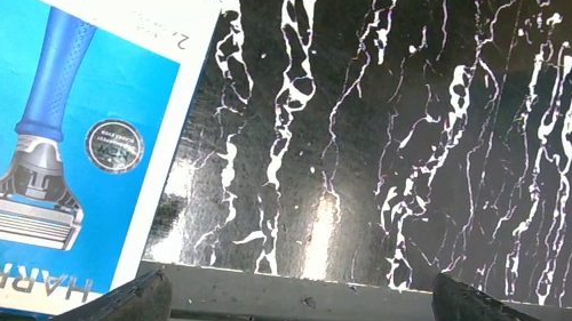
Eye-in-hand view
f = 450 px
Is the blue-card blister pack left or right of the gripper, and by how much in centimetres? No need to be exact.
left: 11 cm
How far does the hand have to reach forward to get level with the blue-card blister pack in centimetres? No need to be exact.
13 cm
